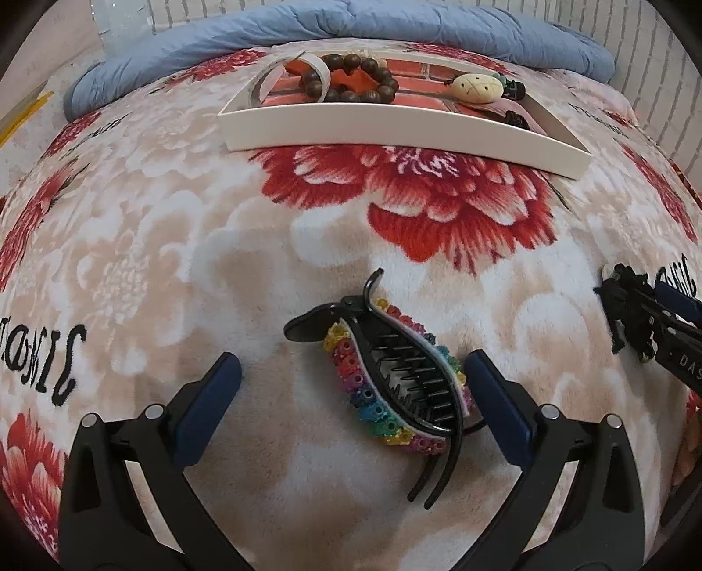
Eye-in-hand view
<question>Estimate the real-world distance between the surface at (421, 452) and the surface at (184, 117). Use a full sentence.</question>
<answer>Taking depth into account, the surface at (421, 452) and the surface at (184, 117) are 37.0 cm apart.</answer>
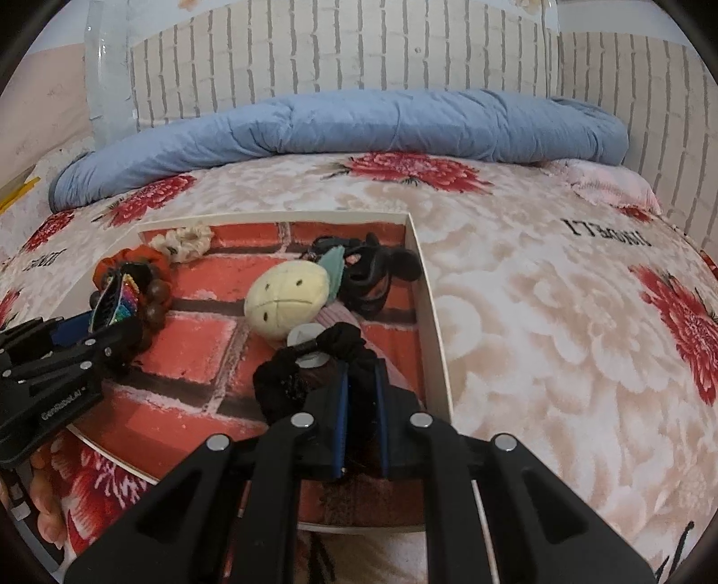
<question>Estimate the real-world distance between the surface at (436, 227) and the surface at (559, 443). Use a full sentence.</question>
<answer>Taking depth into account, the surface at (436, 227) and the surface at (559, 443) are 22.7 cm apart.</answer>
